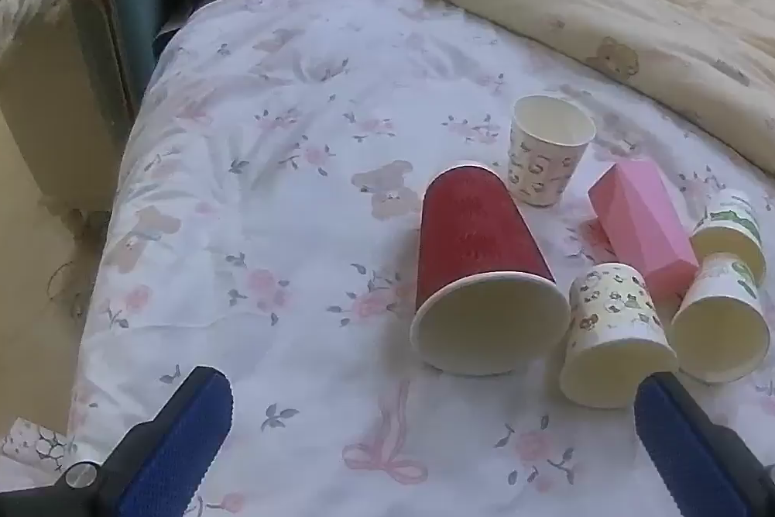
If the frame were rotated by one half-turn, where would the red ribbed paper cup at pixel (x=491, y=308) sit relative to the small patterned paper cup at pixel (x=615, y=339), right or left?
right
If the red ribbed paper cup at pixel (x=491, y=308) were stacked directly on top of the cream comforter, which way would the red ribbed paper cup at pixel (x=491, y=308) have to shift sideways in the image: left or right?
right
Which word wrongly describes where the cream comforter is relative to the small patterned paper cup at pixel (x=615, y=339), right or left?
left
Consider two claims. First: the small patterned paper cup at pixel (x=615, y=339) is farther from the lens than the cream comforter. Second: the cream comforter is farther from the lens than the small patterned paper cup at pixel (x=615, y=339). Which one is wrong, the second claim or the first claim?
the first claim
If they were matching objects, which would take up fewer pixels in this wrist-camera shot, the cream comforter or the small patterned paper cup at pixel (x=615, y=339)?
the cream comforter
